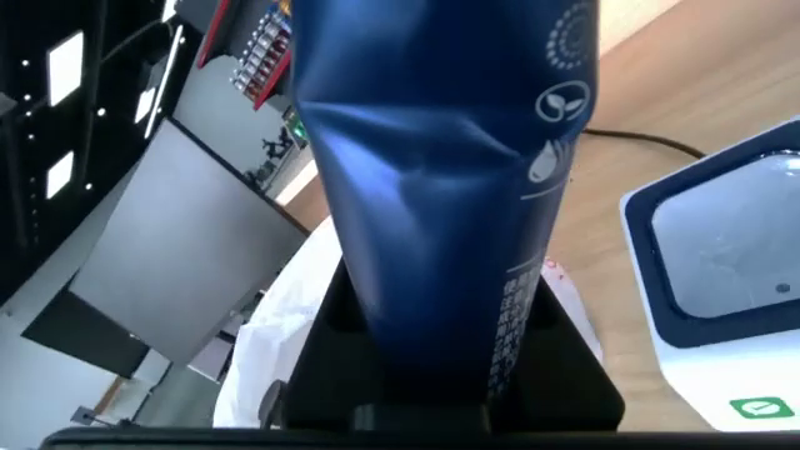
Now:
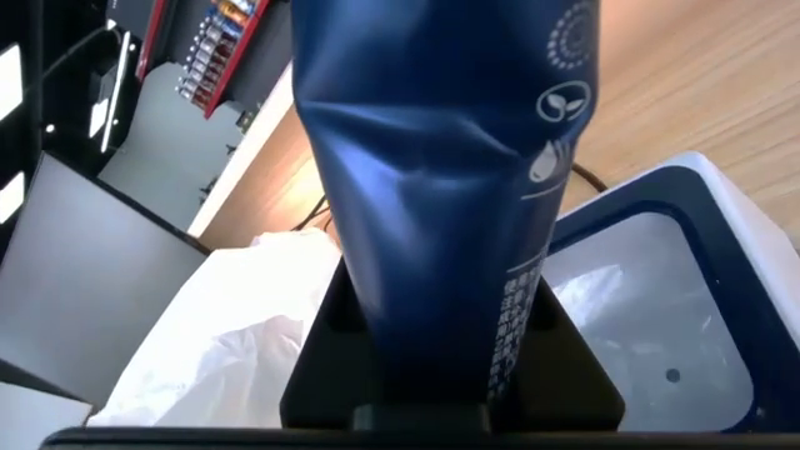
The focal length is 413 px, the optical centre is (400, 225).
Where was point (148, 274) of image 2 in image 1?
[227, 238]
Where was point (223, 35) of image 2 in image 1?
[280, 32]
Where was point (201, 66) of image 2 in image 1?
[256, 60]
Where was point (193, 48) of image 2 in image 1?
[250, 42]
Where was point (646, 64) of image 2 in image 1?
[748, 61]
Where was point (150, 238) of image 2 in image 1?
[237, 204]
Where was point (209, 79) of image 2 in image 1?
[262, 73]
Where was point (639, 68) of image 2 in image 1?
[739, 64]
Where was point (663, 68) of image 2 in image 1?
[765, 63]
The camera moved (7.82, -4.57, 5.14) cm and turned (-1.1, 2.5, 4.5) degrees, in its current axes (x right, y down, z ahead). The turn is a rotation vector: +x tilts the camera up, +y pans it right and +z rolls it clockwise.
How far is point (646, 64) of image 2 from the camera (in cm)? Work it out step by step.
Same point in image 1: (748, 61)
Lens distortion: small
With the camera's turn undone = (748, 61) rotated by (1.1, -2.5, -4.5) degrees = (707, 32)
Shift in x = 707 - 646 = 61 px
Pixels from centre = 707 - 400 = 307 px
Depth = (focal length * move right - pixels from centre * move ahead) / shift = (413 * 7.82 - 307 * 5.14) / 61 = (3229.66 - 1577.98) / 61 = 1651.68 / 61 = 27.1 cm
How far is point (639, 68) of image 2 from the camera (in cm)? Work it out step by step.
Same point in image 1: (739, 64)
Lens distortion: small
With the camera's turn undone = (739, 64) rotated by (1.1, -2.5, -4.5) degrees = (699, 35)
Shift in x = 699 - 639 = 60 px
Pixels from centre = 699 - 400 = 299 px
Depth = (focal length * move right - pixels from centre * move ahead) / shift = (413 * 7.82 - 299 * 5.14) / 60 = (3229.66 - 1536.86) / 60 = 1692.8 / 60 = 28.2 cm
